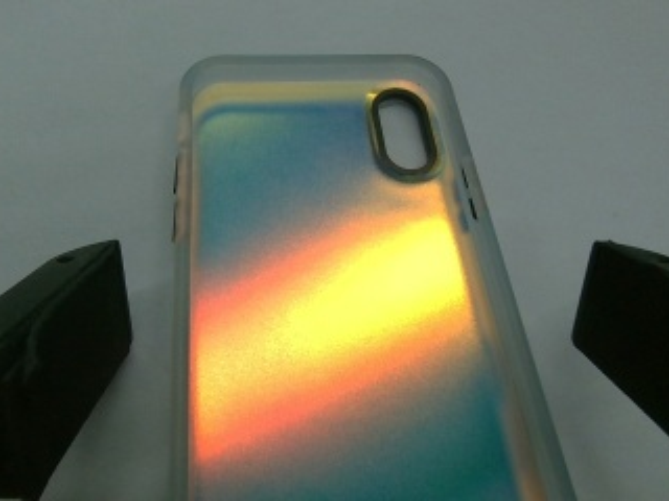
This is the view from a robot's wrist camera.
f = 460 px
the phone case at (331, 314) camera depth - 106 mm
pixel (498, 289) depth value - 116 mm
nearest to cam (pixel (513, 65)|pixel (638, 464)) - Pixel (638, 464)
closest to lens, pixel (187, 153) or pixel (366, 420) - Pixel (366, 420)
lens-to-pixel (7, 55) distance - 127 mm
distance between the phone case at (331, 314) and pixel (638, 464) - 73 mm
pixel (354, 51) camera range - 149 mm
direct distance pixel (354, 51)–pixel (187, 153) - 67 mm
